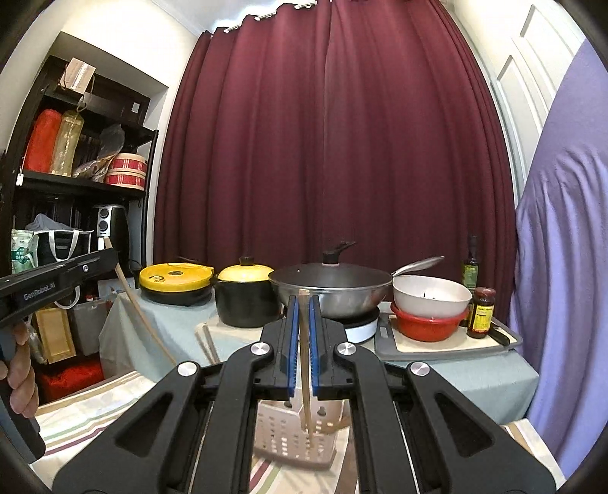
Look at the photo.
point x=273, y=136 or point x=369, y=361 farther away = point x=273, y=136
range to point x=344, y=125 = 87.3 cm
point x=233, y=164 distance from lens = 105.1 cm
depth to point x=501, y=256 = 59.8 cm
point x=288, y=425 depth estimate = 25.8 cm
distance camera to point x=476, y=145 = 64.0 cm
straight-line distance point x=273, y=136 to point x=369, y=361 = 106.5 cm
